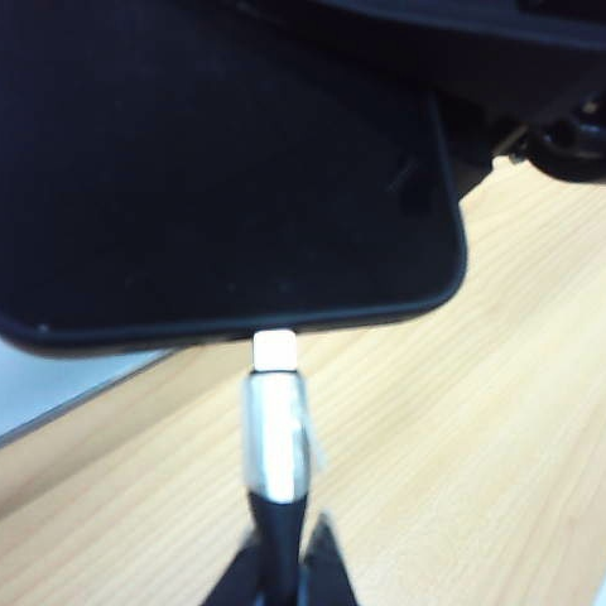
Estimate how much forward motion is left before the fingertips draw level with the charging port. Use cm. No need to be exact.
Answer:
The approach-axis offset between the TCP and the charging port is 1 cm.
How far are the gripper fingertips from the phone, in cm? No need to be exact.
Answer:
The phone is located 6 cm from the end effector's fingertips.
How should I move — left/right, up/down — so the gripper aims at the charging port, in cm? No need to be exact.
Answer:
To line the gripper up with the charging port, it should move 0 cm to the left and 3 cm up.
